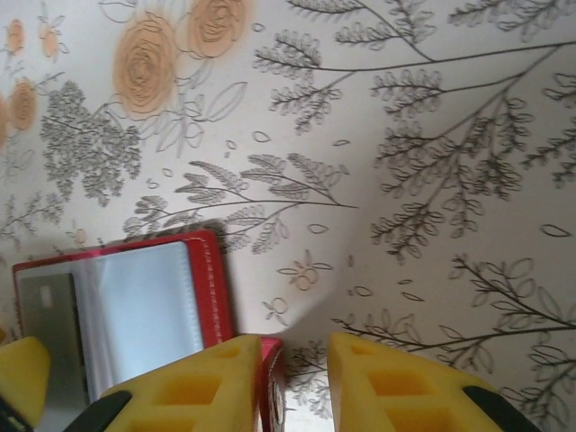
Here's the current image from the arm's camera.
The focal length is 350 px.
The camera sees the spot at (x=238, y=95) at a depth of 124 mm.
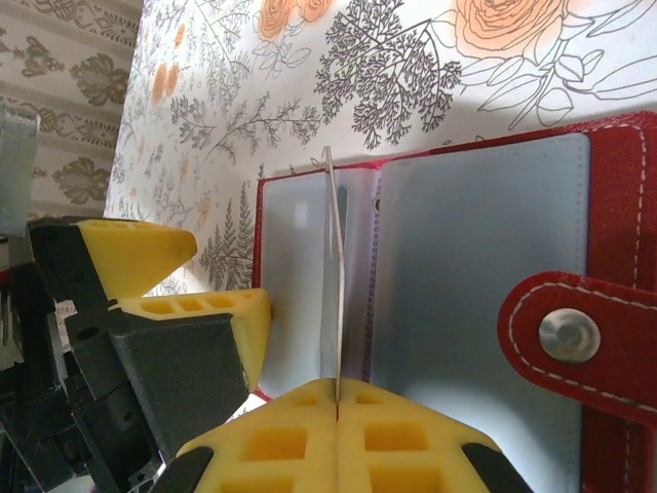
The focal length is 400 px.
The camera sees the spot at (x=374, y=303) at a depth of 136 mm.
